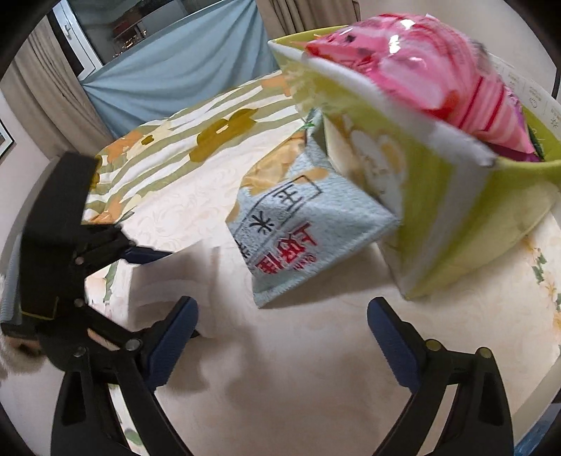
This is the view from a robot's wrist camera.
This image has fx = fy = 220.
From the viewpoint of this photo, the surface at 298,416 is 5.5 in away.
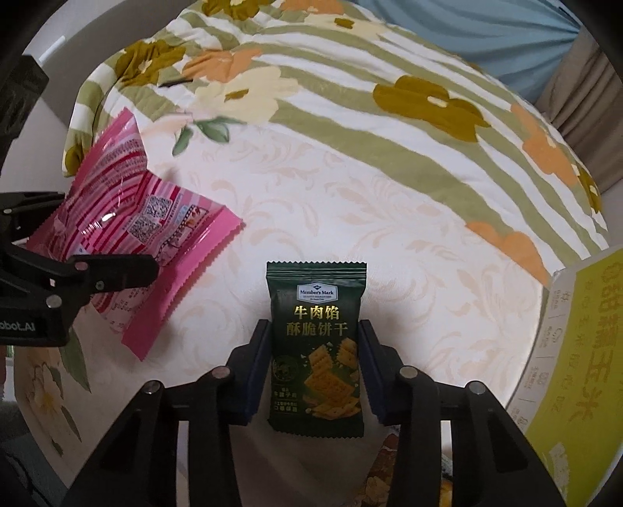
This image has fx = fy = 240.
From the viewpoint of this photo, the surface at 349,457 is 4.0 in away.
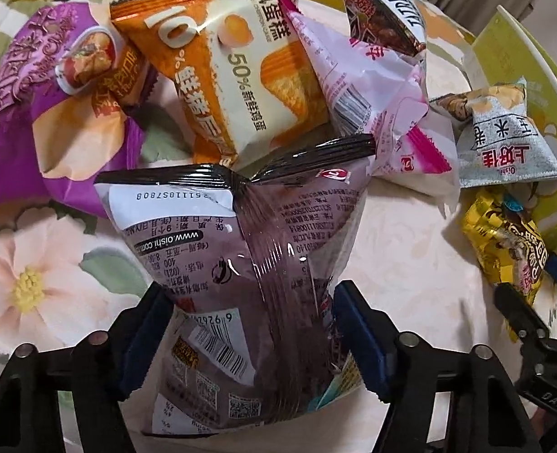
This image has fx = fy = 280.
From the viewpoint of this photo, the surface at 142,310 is 3.2 in away.
